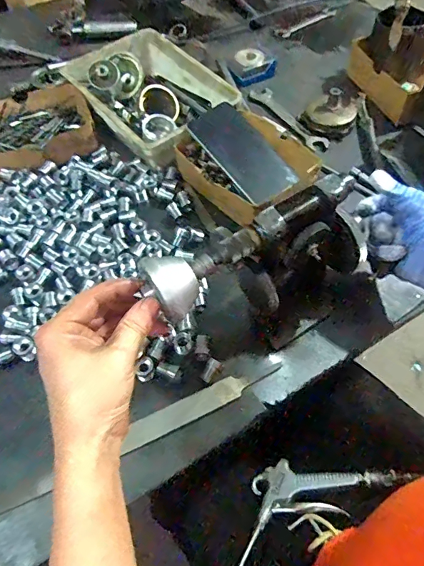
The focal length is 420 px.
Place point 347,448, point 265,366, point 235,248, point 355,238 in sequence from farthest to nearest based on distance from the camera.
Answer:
point 347,448 > point 265,366 > point 355,238 > point 235,248

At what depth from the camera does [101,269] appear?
0.511 m

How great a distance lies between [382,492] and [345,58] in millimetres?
702

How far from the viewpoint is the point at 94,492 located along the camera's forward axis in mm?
253

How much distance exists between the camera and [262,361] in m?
0.457

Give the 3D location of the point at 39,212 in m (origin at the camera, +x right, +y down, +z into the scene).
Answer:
(-0.230, -0.094, 0.561)

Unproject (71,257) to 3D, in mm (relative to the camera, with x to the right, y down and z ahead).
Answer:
(-174, -31, 520)

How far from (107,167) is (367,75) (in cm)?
45.1

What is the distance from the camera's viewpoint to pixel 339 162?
62.5 centimetres

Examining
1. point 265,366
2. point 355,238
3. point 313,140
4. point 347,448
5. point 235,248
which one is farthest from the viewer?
point 313,140

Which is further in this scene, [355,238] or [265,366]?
[265,366]

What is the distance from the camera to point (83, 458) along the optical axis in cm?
25.6

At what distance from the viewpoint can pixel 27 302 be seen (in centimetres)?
48.6

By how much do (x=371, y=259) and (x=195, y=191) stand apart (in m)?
0.274

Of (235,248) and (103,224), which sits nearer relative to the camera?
(235,248)

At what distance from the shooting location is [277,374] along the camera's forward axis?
1.476 feet

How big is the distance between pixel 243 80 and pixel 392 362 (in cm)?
79.6

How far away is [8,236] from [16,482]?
0.993 ft

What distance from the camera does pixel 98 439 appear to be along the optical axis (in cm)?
26.1

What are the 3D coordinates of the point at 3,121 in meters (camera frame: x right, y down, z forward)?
(-0.313, -0.243, 0.632)

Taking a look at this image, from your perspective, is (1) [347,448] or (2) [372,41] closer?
(1) [347,448]

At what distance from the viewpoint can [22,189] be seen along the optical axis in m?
0.572

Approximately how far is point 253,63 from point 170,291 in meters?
0.583
